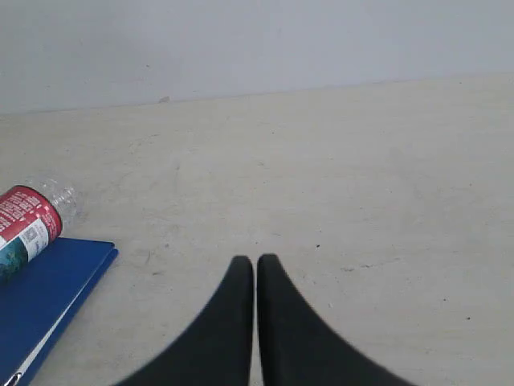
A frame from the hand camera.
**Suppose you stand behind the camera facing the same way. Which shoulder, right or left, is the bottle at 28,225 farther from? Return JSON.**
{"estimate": "right"}

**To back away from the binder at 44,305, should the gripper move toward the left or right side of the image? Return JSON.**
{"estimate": "right"}

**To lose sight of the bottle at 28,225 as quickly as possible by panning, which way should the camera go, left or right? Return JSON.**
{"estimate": "right"}

